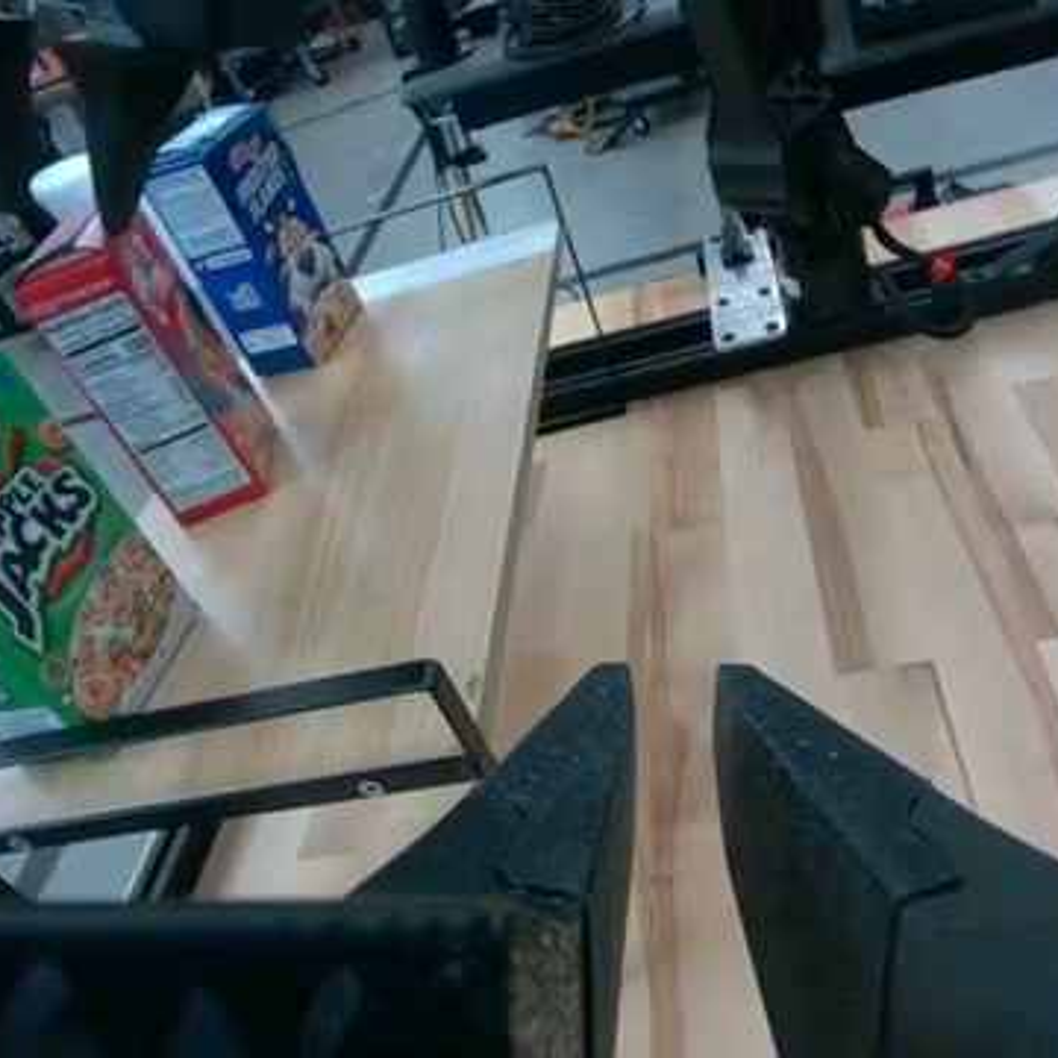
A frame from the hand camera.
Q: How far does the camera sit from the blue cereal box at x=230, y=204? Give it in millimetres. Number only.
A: 463
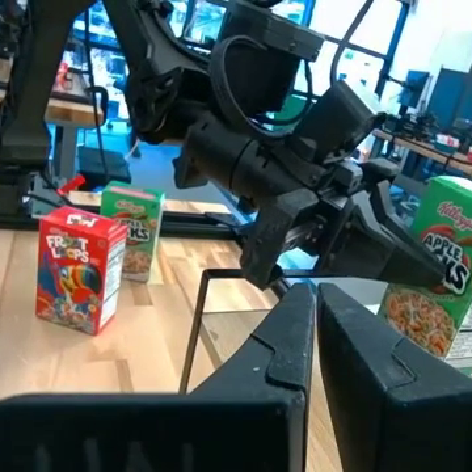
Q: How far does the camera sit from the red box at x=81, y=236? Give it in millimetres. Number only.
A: 422
